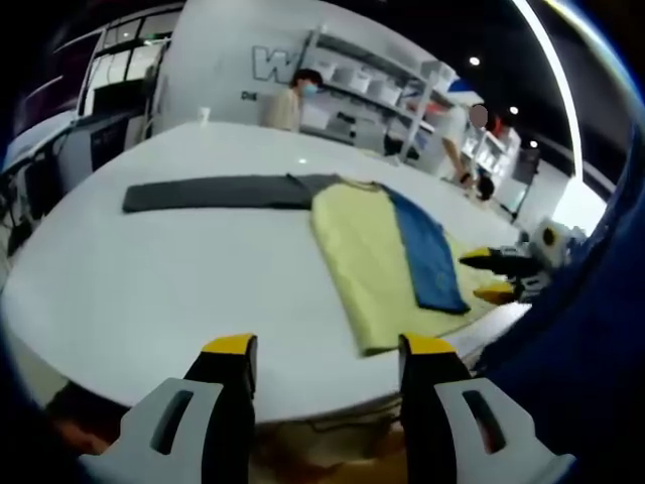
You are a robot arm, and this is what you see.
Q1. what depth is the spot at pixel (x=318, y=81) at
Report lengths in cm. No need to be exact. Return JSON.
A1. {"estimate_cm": 137}

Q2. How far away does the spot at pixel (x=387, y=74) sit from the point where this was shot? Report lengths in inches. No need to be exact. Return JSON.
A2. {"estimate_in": 91}

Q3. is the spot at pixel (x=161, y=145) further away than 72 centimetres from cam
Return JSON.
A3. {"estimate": false}

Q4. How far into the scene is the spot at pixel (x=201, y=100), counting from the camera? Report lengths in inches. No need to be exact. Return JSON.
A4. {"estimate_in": 70}

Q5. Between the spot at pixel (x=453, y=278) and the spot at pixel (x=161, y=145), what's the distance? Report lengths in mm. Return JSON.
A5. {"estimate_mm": 776}

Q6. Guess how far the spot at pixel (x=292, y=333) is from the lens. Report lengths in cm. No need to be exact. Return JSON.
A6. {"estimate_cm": 16}

